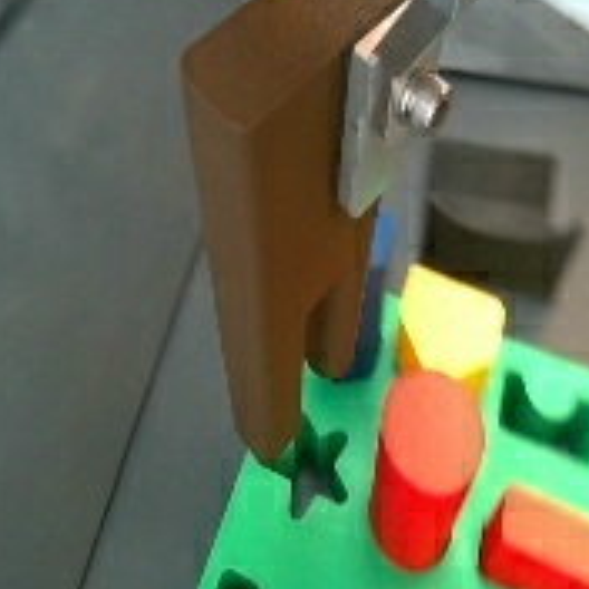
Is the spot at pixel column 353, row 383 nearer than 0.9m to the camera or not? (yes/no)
Yes

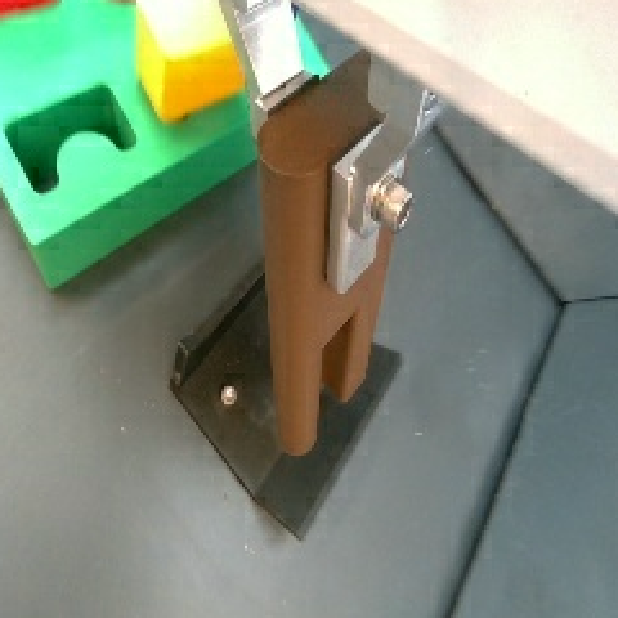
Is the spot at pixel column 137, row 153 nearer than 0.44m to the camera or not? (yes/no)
Yes

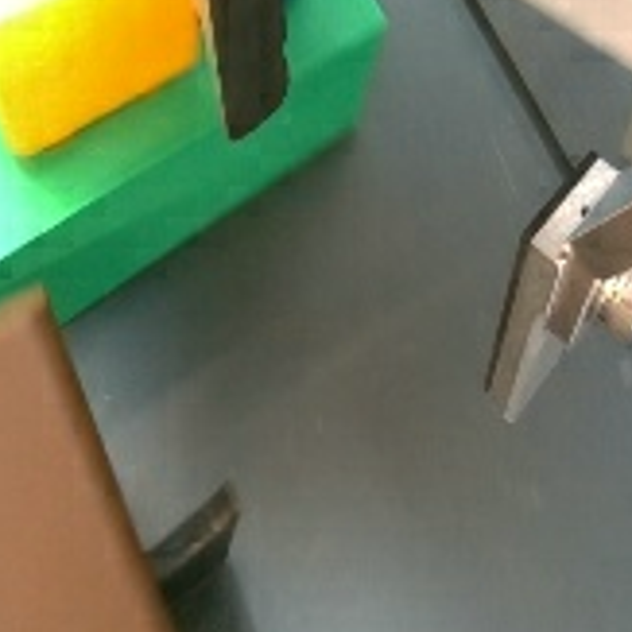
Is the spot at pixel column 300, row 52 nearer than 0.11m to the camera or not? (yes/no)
No

